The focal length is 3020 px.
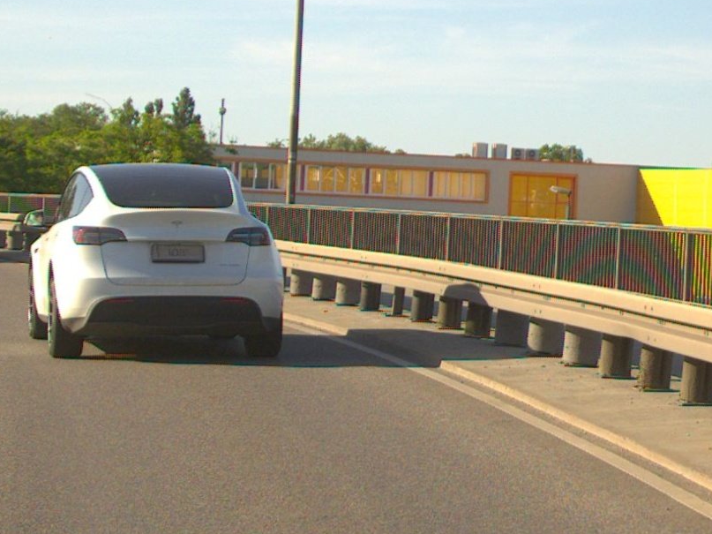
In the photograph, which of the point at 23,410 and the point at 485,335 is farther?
the point at 485,335

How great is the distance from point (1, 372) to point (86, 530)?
393 inches

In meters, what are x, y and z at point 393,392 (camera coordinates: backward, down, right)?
(-21.24, 0.87, 0.26)

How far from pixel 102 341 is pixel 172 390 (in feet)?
11.1

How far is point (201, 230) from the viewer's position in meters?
24.0

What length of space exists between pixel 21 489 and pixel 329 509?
5.67ft

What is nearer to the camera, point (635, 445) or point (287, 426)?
point (635, 445)

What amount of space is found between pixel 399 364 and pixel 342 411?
14.9 ft

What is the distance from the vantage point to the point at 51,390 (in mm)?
21129

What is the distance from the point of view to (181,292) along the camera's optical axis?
78.2 ft

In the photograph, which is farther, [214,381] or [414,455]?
[214,381]

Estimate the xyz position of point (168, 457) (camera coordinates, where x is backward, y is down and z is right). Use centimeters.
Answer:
(-1626, 101, -101)

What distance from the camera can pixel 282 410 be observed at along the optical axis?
19.5 m

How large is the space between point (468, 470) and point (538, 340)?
33.0ft

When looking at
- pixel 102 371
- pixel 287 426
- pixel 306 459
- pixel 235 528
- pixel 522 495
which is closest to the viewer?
pixel 235 528

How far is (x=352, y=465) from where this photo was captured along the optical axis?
15.8m

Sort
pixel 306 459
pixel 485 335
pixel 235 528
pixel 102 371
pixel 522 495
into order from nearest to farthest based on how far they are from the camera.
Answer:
pixel 235 528, pixel 522 495, pixel 306 459, pixel 102 371, pixel 485 335

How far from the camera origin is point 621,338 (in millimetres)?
23064

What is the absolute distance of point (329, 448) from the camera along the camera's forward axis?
16.9 metres

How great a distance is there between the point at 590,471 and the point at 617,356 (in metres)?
7.58

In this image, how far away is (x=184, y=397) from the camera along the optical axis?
20.3m

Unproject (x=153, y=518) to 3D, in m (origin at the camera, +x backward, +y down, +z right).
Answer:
(-13.31, 1.09, -0.89)

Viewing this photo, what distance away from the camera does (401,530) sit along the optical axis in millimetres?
12962
